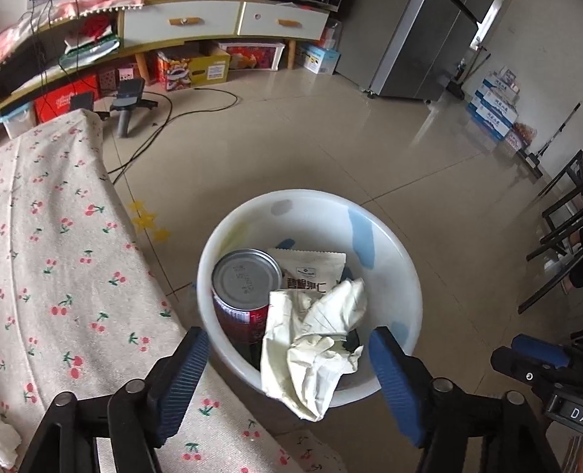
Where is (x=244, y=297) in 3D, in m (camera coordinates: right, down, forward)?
(-0.032, 0.042, 0.184)

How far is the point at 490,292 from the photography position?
0.732m

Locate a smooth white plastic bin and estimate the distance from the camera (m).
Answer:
(405, 289), 0.235 m

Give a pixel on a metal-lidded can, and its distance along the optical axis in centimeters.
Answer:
(246, 277), 19.3 centimeters

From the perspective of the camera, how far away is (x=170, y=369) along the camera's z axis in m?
0.076

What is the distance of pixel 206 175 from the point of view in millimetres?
684

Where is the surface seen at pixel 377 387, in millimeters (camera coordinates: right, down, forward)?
(63, 107, 167)

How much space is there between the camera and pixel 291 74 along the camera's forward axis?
128.3 centimetres

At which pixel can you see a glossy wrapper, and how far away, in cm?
(310, 269), 24.6 cm

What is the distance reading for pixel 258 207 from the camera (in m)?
0.239

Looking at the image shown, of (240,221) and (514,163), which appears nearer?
(240,221)

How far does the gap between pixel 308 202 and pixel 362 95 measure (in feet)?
4.545

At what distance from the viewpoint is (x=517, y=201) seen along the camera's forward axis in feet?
4.310

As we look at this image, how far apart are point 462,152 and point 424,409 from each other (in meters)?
1.742

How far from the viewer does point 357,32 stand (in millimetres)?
1171

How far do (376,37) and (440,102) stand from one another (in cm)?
121.9

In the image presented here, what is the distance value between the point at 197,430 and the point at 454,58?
2.263 meters

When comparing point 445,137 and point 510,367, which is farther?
point 445,137

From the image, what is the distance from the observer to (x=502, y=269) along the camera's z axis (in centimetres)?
82.8

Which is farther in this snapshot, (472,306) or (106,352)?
(472,306)
